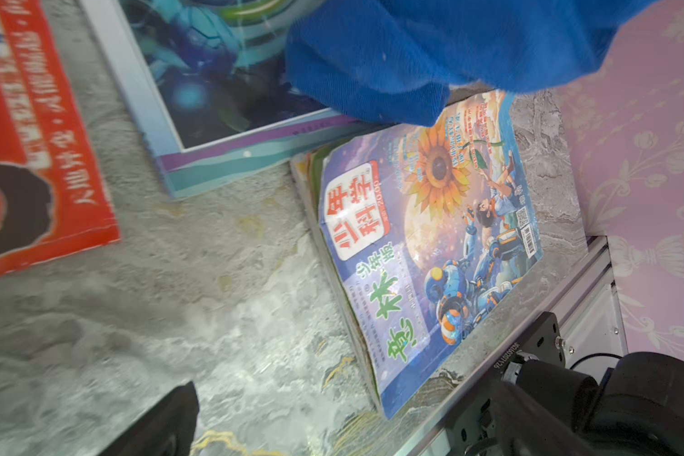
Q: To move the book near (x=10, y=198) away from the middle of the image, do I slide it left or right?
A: Left
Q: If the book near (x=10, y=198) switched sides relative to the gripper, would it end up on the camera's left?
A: No
